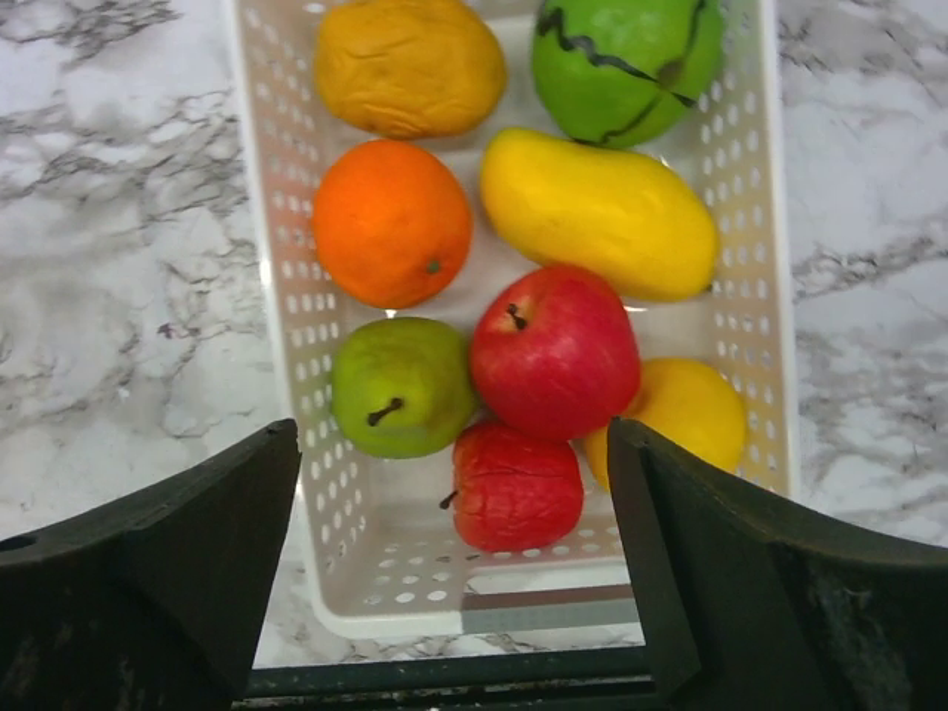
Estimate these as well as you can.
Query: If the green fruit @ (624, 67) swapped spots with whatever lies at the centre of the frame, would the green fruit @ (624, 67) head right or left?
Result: Left
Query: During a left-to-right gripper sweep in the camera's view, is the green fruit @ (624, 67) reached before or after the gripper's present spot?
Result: After
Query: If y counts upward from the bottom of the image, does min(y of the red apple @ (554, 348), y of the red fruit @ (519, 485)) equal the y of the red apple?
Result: No
